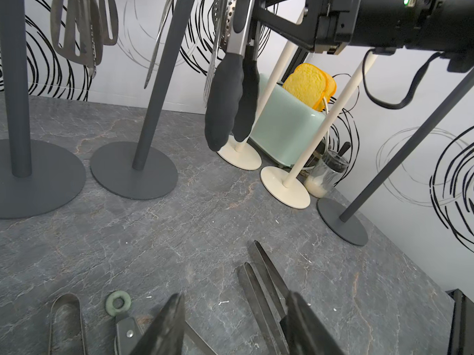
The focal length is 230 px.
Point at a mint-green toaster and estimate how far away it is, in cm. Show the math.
Position in the image: (285, 128)
Opposite edges: (267, 154), (300, 101)
Apparent span = sqrt((300 - 267)^2 + (154 - 101)^2) = 62 px
Real span ≈ 15.2 cm
Distance = focal length * real span / apparent span = 230 * 15.2 / 62 = 56.4 cm
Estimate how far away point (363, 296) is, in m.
0.41
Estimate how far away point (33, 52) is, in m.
0.42
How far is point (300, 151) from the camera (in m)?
0.61
